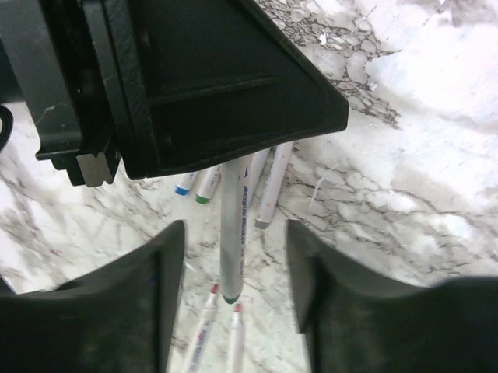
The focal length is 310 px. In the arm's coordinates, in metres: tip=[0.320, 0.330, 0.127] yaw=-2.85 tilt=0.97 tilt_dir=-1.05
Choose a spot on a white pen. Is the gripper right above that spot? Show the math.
White pen: pixel (284, 151)
Where the gripper would land: (236, 225)
Offset right in the image ≈ 0.006 m
Offset up in the image ≈ 0.051 m
Image right, in the arm's axes = (cos(yaw), sin(yaw)) = (cos(-2.85), sin(-2.85)) = (-0.958, -0.287)
Image up, in the arm's axes = (-sin(yaw), cos(yaw)) = (0.287, -0.958)
Move = offset right × image right + offset up × image up = 0.006 × (-0.958, -0.287) + 0.051 × (0.287, -0.958) = (0.009, -0.051) m
Target = tip + move = (0.320, 0.330) + (0.009, -0.051) = (0.329, 0.279) m
Distance to move = √(0.009² + (-0.051)²) = 0.052 m
Lined up (within 0.02 m)? 0.052 ≥ 0.02, so no
